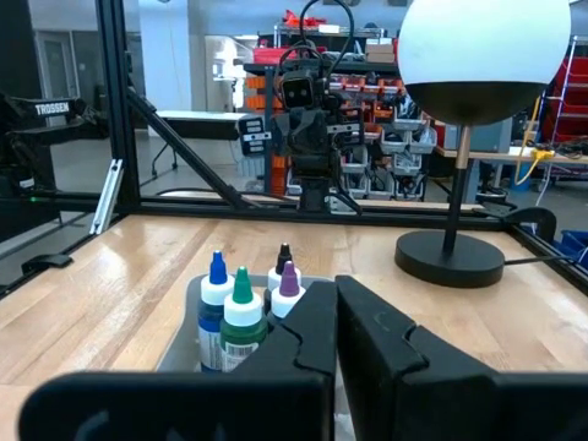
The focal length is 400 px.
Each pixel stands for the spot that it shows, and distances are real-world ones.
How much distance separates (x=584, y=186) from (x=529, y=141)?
2211 mm

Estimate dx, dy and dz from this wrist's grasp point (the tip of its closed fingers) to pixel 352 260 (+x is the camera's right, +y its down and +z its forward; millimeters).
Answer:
(76, 41, 488)

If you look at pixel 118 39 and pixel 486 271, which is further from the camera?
pixel 118 39

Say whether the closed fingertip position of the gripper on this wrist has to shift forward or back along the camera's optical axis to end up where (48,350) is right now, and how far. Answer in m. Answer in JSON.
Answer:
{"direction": "forward", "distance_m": 0.269}

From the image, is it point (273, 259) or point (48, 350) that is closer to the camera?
point (48, 350)

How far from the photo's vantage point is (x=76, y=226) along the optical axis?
9.844ft

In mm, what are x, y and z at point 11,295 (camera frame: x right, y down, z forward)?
(-337, 90, 471)

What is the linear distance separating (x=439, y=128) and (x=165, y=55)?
3752mm

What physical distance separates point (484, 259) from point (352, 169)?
5.778 ft

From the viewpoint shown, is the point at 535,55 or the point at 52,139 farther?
the point at 52,139

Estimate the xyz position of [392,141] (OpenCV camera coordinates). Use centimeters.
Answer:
(54.6, -43.7, 219.4)

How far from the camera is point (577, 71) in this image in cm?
370.3

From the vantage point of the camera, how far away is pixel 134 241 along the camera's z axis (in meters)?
0.643

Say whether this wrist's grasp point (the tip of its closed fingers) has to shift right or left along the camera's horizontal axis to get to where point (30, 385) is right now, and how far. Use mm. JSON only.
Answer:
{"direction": "left", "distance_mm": 235}

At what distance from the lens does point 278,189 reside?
2.676 meters

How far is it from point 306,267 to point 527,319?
0.922ft

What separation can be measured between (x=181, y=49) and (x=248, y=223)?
15.248 ft

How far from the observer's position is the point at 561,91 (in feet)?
12.145

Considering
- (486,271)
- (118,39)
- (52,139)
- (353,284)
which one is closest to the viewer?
(353,284)

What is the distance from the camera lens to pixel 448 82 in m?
0.460

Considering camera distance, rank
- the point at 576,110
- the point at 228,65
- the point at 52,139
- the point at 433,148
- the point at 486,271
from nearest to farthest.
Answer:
the point at 486,271
the point at 52,139
the point at 433,148
the point at 576,110
the point at 228,65

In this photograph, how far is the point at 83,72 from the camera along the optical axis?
4434 mm

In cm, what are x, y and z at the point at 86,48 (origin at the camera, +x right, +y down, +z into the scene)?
(-228.3, -189.2, 434.6)

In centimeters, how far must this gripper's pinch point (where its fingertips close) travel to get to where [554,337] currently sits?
42.4

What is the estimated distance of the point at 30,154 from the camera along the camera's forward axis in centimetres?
76.2

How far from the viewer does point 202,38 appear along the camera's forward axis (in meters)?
4.707

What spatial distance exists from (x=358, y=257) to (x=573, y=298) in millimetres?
284
